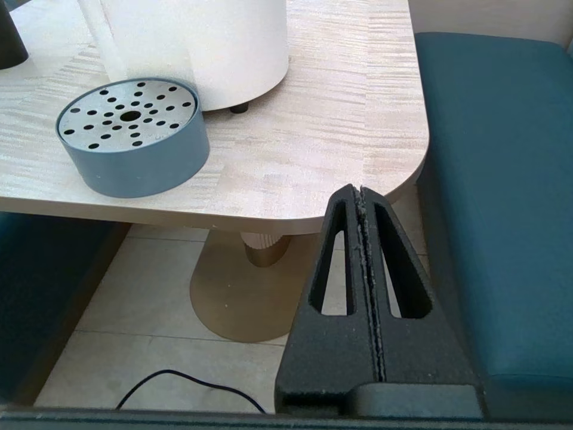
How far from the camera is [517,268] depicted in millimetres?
616

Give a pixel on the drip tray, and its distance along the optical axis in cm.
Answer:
(132,134), 33.6 cm

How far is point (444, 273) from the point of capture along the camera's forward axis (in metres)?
0.742

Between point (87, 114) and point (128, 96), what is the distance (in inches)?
1.62

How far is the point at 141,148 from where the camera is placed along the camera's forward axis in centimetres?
32.0

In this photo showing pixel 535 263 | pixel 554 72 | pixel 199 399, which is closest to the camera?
pixel 535 263

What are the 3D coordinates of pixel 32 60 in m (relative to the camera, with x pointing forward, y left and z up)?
(0.551, 0.344, 0.211)

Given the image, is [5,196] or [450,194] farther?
[450,194]

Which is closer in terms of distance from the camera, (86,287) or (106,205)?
(106,205)

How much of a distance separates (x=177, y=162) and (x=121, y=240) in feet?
3.220

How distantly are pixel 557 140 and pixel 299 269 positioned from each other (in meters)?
0.743

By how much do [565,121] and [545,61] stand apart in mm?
339

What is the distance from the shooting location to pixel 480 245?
653mm

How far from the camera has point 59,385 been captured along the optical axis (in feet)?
3.182

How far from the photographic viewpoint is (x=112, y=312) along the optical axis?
109.4 cm

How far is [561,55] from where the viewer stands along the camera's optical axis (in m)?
1.129

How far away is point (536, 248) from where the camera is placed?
641 millimetres

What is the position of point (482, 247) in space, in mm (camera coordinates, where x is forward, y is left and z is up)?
(650, -348, -58)
